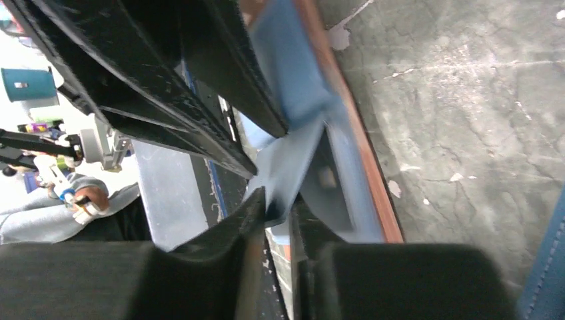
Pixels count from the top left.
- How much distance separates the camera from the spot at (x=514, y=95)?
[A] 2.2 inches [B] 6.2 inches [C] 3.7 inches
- C
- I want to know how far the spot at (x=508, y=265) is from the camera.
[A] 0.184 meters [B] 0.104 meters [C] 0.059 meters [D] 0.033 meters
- B
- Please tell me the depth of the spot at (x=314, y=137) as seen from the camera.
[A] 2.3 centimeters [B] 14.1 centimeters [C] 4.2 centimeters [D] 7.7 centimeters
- B
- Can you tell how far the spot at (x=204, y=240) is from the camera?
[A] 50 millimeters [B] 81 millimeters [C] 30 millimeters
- B
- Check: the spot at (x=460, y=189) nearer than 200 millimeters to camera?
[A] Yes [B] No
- A
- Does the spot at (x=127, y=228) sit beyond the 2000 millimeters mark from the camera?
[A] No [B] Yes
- A
